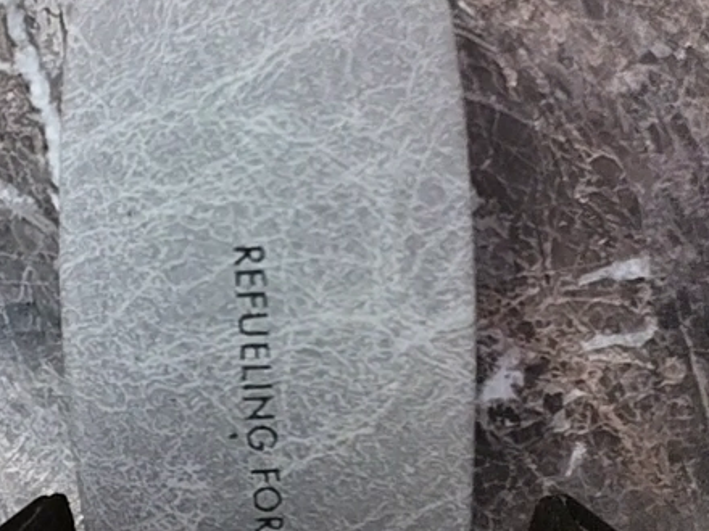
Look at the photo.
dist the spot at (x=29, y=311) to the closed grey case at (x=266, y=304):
6.3 cm
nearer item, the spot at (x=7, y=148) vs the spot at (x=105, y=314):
The spot at (x=105, y=314)
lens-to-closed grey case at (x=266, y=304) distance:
8.0 cm
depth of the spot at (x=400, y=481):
8.3 cm
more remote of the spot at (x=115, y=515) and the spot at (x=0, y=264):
The spot at (x=0, y=264)
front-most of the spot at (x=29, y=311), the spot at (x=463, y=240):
The spot at (x=463, y=240)
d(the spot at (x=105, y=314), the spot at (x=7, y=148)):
6.0 cm
